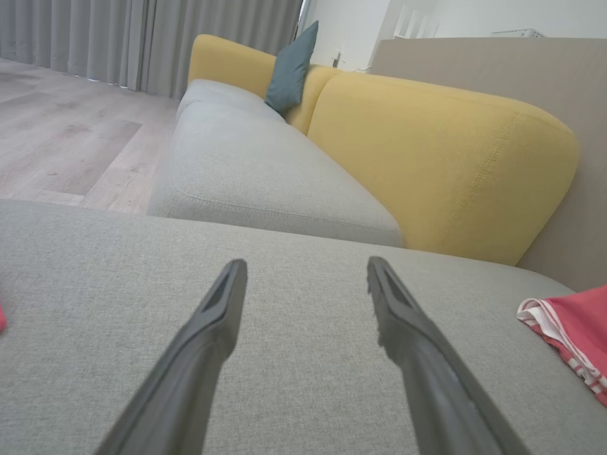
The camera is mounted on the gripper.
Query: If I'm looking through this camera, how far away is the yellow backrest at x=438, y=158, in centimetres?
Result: 74.7 centimetres
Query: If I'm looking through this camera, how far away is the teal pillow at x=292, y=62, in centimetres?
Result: 179.8 centimetres
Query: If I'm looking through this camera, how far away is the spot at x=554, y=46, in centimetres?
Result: 84.6 centimetres
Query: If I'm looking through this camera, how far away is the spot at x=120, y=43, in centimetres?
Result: 299.5 centimetres
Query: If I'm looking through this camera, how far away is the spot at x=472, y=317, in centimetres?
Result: 36.2 centimetres
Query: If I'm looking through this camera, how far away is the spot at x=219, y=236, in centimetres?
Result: 38.6 centimetres
